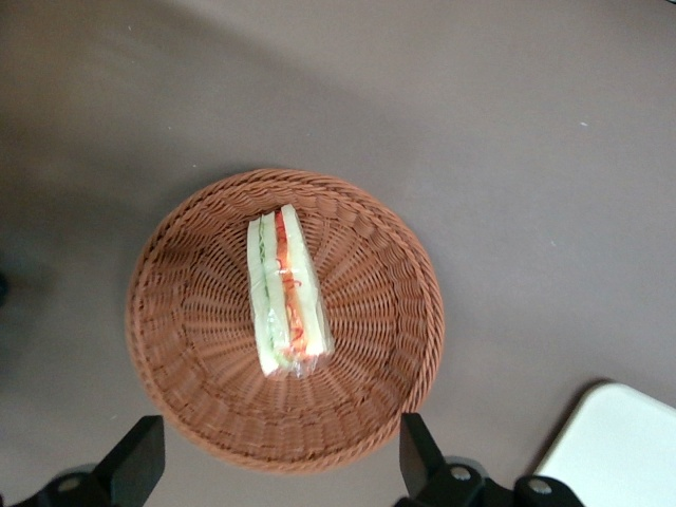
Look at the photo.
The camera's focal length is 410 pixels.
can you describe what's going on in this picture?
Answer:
a round reddish-brown woven basket sits on a plain grey surface with a clear-wrapped sandwich inside it. black gripper fingers show at the bottom edge, and part of a white object with a rounded corner is in the lower right.
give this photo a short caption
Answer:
wrapped sandwich in a round woven basket
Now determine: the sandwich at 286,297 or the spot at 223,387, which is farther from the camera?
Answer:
the spot at 223,387
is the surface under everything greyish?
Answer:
yes, it's grey
